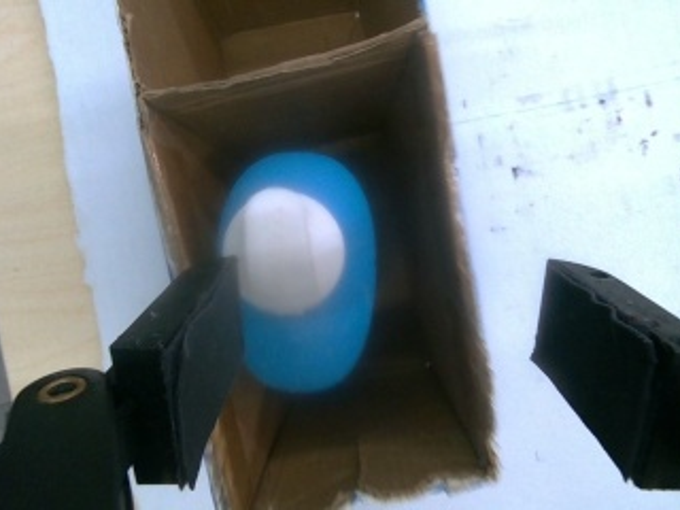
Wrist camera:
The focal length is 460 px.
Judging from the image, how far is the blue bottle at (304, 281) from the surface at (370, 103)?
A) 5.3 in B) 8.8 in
A)
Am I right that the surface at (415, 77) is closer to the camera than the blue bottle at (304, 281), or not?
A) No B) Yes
A)
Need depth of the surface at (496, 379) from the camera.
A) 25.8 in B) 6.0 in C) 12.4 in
C)
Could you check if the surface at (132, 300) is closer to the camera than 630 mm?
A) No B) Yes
B)
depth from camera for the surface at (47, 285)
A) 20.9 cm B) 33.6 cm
B)
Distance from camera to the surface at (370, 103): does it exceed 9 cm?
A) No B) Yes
B)
